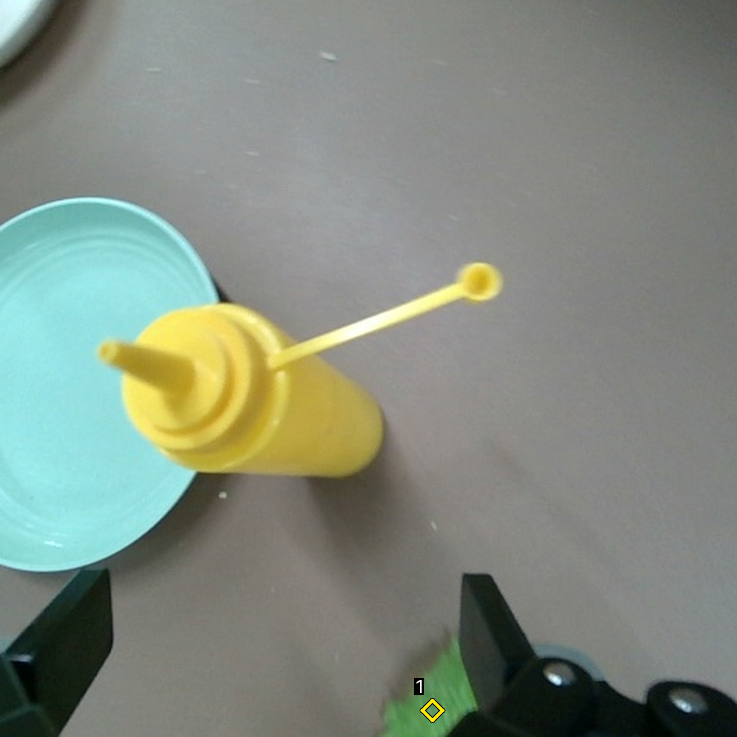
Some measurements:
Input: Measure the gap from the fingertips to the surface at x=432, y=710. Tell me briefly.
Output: Distance from the fingertips to the surface at x=432, y=710: 0.128 m.
